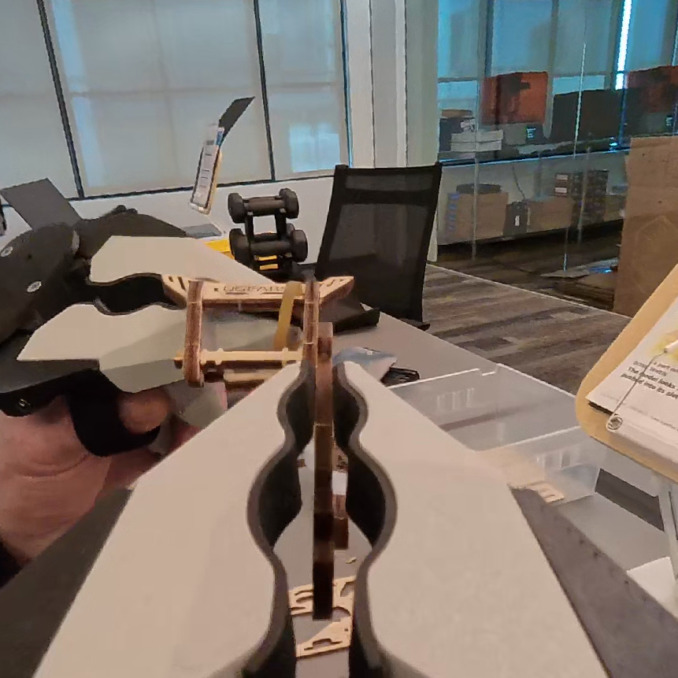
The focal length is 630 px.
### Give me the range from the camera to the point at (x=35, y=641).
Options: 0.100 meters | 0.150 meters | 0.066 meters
0.066 meters

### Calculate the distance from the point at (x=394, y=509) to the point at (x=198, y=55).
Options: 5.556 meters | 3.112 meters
5.556 meters

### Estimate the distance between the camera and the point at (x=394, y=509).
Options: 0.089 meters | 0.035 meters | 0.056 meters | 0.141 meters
0.089 meters

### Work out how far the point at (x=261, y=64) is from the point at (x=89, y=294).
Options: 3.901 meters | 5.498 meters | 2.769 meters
5.498 meters

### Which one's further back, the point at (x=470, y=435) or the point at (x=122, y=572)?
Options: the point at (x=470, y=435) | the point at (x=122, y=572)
the point at (x=470, y=435)

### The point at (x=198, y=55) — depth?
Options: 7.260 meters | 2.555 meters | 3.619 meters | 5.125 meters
5.125 meters

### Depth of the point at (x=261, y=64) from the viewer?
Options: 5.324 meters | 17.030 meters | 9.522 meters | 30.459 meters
5.324 meters

